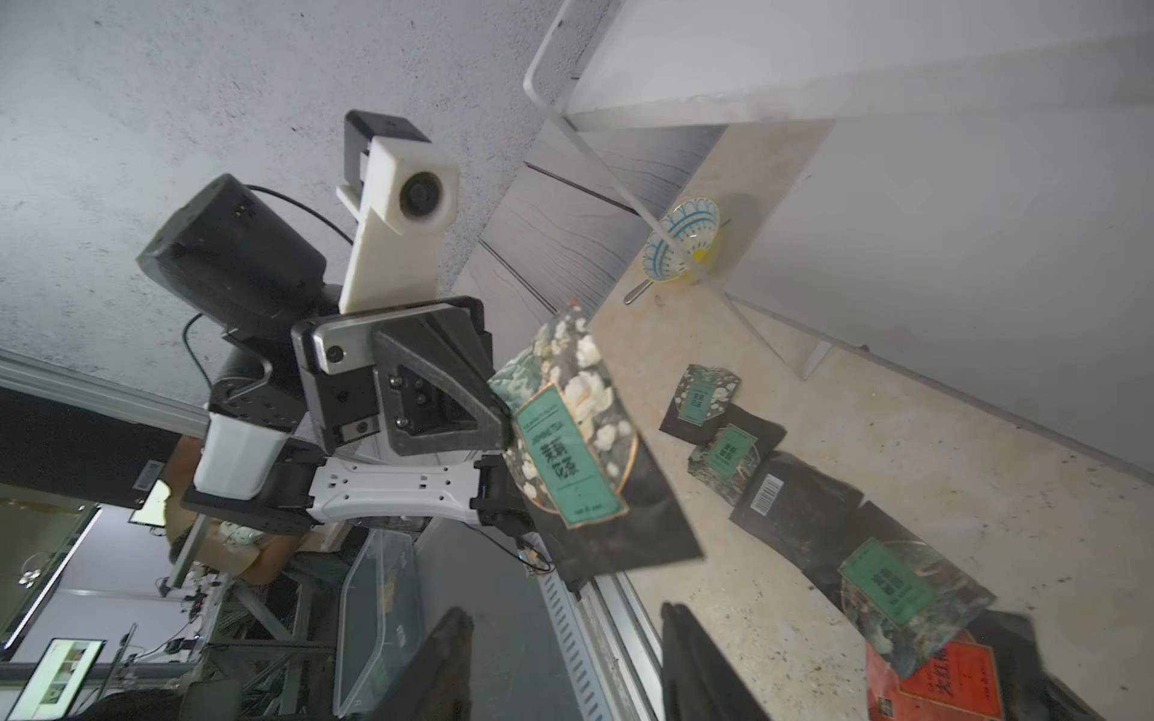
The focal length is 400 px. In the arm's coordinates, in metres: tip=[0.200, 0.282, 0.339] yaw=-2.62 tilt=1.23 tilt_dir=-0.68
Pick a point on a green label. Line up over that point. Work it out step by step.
Green label: pixel (586, 501)
Going straight down, the gripper lands at: (904, 665)
Offset right in the image: about -0.024 m
Offset up in the image: about 0.039 m
Image right, in the arm's axes = (cos(yaw), sin(yaw)) = (cos(-2.62), sin(-2.62)) = (-0.867, -0.498)
Image up, in the arm's axes = (-sin(yaw), cos(yaw)) = (0.498, -0.867)
Move = offset right * image right + offset up * image up = -0.024 * (-0.867, -0.498) + 0.039 * (0.498, -0.867) = (0.040, -0.022) m
Target = tip + move = (0.200, 0.282) + (0.040, -0.022) = (0.240, 0.260) m
Length of the move = sqrt(0.040^2 + (-0.022)^2) = 0.046 m
Lined up before moving (within 0.02 m)? 0.046 >= 0.02, so no
